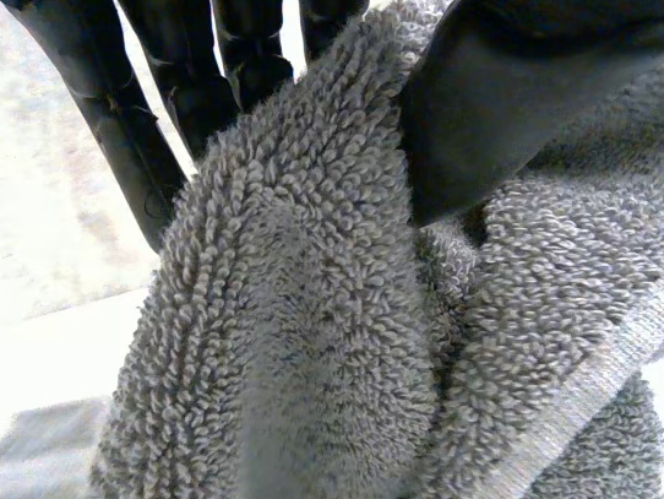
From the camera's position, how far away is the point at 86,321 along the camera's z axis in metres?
0.582

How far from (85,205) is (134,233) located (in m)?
0.074

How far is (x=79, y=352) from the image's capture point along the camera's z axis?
0.501 meters

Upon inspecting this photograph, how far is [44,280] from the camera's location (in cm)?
60.4

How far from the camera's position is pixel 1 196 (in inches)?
22.11

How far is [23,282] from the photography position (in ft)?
1.934

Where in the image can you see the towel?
[316,354]

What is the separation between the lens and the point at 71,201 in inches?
23.98

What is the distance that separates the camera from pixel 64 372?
0.462 meters

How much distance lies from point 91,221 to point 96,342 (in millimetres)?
187

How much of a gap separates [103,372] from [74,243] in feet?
0.782

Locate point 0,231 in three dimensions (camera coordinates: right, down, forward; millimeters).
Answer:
(-402, -22, 566)

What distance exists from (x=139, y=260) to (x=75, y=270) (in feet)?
0.274

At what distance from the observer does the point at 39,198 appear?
1.923ft

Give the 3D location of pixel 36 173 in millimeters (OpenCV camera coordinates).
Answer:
(-366, -94, 579)
